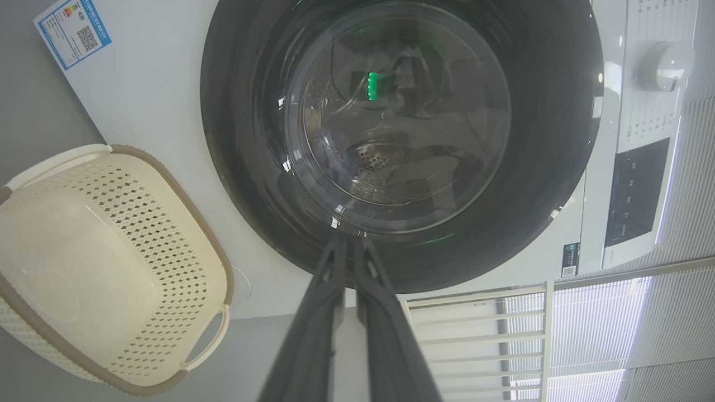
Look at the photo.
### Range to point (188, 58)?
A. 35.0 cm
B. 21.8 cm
A.

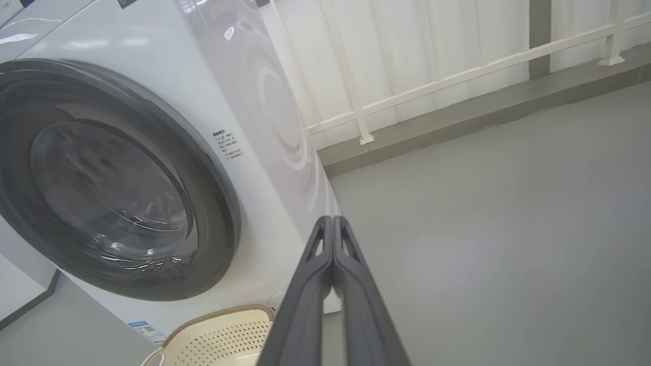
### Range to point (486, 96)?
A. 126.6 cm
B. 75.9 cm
A.

